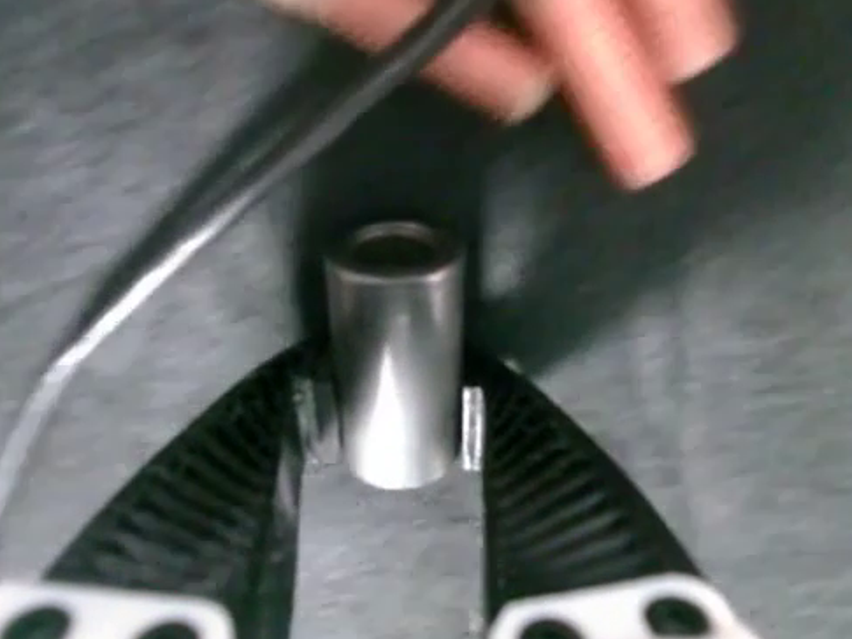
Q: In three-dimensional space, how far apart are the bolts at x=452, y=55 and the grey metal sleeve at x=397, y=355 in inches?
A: 1.6 inches
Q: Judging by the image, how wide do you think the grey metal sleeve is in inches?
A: 0.7 inches
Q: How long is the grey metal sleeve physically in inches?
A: 1.6 inches
